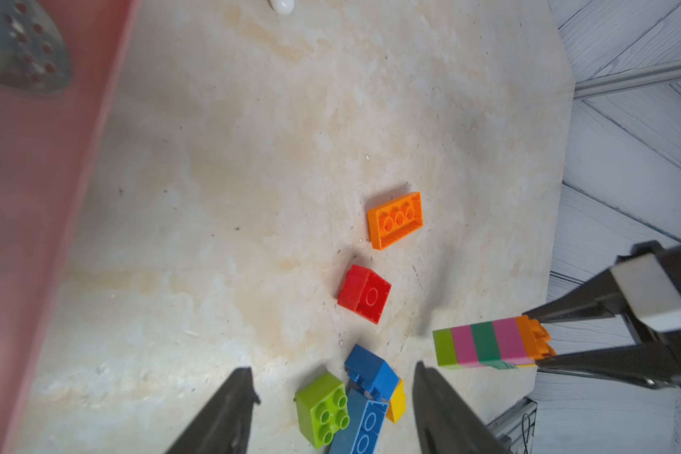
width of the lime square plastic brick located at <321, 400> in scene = 3.9 centimeters
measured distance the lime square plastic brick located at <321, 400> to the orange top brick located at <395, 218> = 13.9 centimeters
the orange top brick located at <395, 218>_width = 3.3 centimeters
